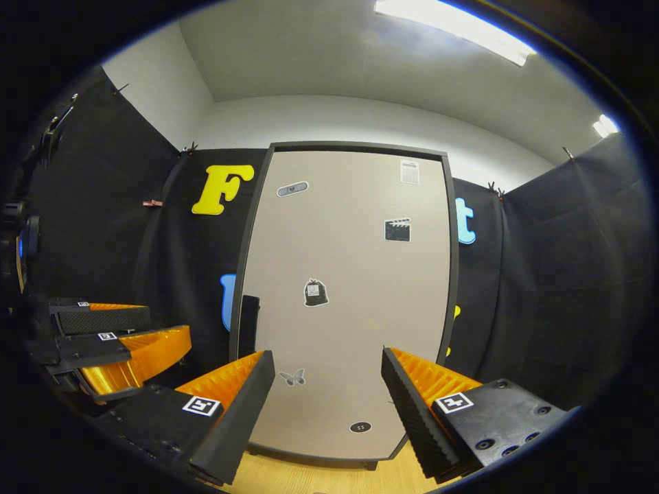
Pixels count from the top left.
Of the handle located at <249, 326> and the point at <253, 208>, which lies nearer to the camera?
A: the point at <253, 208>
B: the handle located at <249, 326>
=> B
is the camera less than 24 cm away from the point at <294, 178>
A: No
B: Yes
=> A
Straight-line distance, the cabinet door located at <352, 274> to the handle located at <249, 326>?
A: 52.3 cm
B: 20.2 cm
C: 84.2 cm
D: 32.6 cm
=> B
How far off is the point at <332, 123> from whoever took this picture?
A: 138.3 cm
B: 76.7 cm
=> A
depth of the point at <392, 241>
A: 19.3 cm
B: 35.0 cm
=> B
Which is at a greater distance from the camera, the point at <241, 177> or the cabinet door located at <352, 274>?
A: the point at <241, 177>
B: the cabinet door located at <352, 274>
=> A
